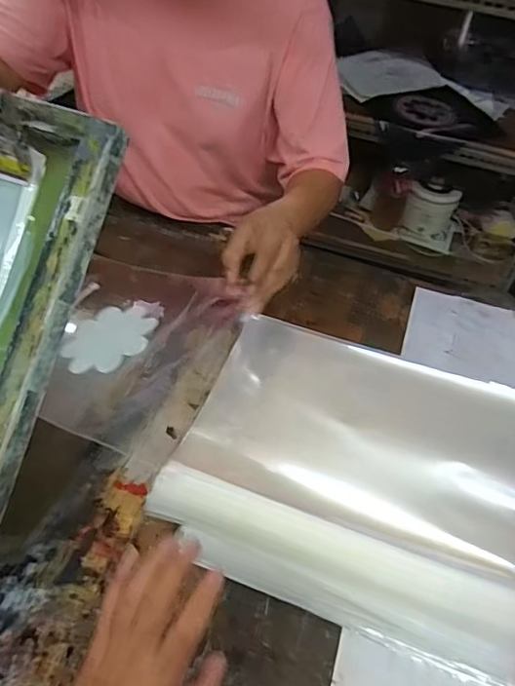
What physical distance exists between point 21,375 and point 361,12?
5.784ft

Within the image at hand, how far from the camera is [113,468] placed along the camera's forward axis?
2.098 feet

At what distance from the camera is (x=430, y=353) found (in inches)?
32.28

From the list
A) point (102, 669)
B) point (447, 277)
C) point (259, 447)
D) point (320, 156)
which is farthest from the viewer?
point (447, 277)

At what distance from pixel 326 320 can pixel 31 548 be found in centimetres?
50.9

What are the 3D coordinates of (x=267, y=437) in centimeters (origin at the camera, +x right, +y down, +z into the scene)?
(1.2, 10.9, 63.9)

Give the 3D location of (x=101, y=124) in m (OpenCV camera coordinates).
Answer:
(-0.146, -0.205, 0.516)

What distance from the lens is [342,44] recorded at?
185.4 centimetres

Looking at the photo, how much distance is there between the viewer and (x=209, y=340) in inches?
30.29

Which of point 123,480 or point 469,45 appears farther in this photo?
point 469,45

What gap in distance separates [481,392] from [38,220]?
50.1cm

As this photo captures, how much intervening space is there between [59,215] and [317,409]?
1.152ft

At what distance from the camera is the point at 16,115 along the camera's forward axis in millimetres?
514

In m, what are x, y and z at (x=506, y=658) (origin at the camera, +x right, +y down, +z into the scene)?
(0.215, 0.272, 0.476)

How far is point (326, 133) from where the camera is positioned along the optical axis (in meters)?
0.846

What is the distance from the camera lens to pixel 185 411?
2.323ft

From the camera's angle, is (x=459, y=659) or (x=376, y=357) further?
(x=376, y=357)

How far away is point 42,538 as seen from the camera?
22.77 inches

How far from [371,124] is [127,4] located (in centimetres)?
80.1

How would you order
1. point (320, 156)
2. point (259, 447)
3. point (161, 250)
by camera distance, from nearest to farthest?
point (259, 447) < point (320, 156) < point (161, 250)

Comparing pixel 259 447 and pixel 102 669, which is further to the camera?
pixel 259 447

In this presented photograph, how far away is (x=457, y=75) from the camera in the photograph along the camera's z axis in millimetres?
1795

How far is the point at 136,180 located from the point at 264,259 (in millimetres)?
473
